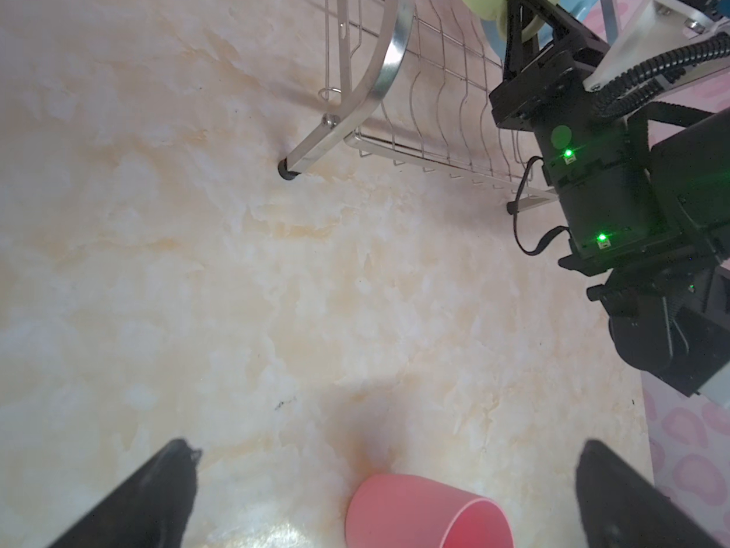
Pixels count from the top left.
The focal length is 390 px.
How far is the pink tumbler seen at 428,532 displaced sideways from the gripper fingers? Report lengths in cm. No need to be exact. 3 centimetres right.
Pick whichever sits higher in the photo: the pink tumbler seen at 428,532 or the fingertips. The fingertips.
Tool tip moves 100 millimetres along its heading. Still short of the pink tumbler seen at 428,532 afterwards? Nope.
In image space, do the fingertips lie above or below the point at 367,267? Below.
